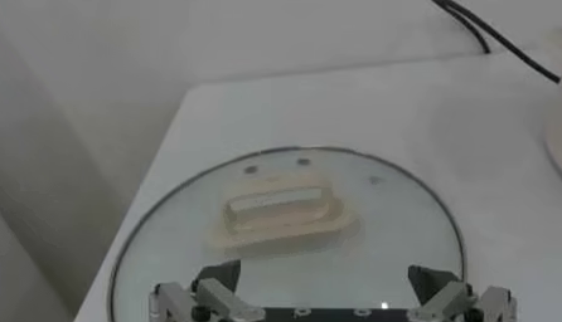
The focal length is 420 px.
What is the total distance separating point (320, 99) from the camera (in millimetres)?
552

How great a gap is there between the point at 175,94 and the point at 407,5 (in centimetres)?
37.1

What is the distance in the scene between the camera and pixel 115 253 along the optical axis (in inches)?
14.18

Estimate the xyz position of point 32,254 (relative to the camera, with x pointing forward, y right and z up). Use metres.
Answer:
(0.878, -0.516, -0.195)

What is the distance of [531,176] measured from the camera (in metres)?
0.372

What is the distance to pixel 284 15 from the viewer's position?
58.8 cm

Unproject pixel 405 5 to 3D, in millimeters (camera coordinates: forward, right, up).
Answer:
(575, 174, 217)

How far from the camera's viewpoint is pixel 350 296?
11.57 inches

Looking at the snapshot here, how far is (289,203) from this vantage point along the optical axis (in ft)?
1.030

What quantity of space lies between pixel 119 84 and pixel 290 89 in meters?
0.273

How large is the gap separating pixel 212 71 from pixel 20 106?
0.318 meters

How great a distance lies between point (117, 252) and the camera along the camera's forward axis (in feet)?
1.181

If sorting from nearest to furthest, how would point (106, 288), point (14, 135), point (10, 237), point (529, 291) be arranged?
point (529, 291)
point (106, 288)
point (10, 237)
point (14, 135)

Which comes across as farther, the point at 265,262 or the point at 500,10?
the point at 500,10

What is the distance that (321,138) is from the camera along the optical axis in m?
0.472

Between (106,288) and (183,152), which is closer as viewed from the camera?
(106,288)

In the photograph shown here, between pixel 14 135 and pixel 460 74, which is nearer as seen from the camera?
pixel 460 74

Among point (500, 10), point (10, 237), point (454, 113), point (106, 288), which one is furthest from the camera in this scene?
point (10, 237)

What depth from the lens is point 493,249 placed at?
311 millimetres

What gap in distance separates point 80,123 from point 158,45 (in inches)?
7.88

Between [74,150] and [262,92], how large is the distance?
14.29 inches

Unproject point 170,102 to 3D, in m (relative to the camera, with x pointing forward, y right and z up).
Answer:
(0.671, -0.174, 0.093)

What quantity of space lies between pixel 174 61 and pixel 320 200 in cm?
41.0
